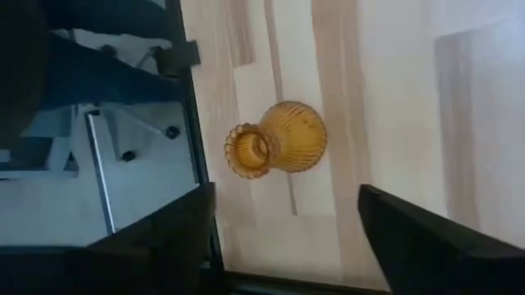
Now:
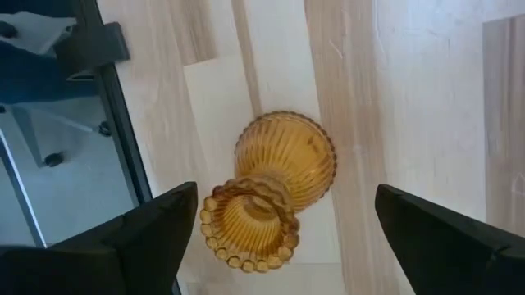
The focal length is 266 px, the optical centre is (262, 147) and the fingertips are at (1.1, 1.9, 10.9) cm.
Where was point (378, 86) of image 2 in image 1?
[362, 85]
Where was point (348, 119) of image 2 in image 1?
[342, 112]
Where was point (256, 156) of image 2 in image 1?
[271, 122]
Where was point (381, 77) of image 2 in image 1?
[364, 79]
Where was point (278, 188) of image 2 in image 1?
[274, 141]
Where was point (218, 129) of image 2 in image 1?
[253, 111]
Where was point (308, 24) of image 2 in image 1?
[315, 42]
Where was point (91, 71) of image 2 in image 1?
[176, 72]
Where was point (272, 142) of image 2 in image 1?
[282, 116]
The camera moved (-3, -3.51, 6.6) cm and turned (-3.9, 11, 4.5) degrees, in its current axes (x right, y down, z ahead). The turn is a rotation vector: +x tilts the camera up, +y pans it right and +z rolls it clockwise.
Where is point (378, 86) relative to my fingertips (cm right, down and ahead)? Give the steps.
Same point in image 1: (362, 85)
Lens distortion: small
Without the rotation = (362, 85) rotated by (3.9, -11, -4.5) degrees = (303, 64)
Parallax in x = 303 - 378 = -75 px
Pixels from centre = 303 - 262 = 41 px
Depth = (focal length * move right - pixels from centre * move ahead) / parallax = (266 * (-3) - 41 * 6.6) / (-75) = (-798 - 270.6) / (-75) = -1068.6 / (-75) = 14.2 cm
Right of the camera = (x - centre x) * depth / focal length = (378 - 262) * 14.2 / 266 = 6.2 cm
Down from the camera = (y - centre y) * depth / focal length = (86 - 147) * 14.2 / 266 = -3.3 cm
From the fingertips = (right, down, depth) - fingertips = (6.2, -3.3, 14.2) - (1.1, 1.9, 10.9) = (5.1, -5.2, 3.3) cm
Would closing now pinch that exact spot? no
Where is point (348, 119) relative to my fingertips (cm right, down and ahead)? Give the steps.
Same point in image 1: (342, 112)
Lens distortion: small
Without the rotation = (342, 112) rotated by (3.9, -11, -4.5) degrees = (286, 91)
Parallax in x = 286 - 348 = -62 px
Pixels from centre = 286 - 262 = 24 px
Depth = (focal length * move right - pixels from centre * move ahead) / parallax = (266 * (-3) - 24 * 6.6) / (-62) = (-798 - 158.4) / (-62) = -956.4 / (-62) = 15.4 cm
Right of the camera = (x - centre x) * depth / focal length = (348 - 262) * 15.4 / 266 = 5.0 cm
Down from the camera = (y - centre y) * depth / focal length = (119 - 147) * 15.4 / 266 = -1.6 cm
From the fingertips = (right, down, depth) - fingertips = (5.0, -1.6, 15.4) - (1.1, 1.9, 10.9) = (3.9, -3.5, 4.5) cm
Would closing now pinch that exact spot? no
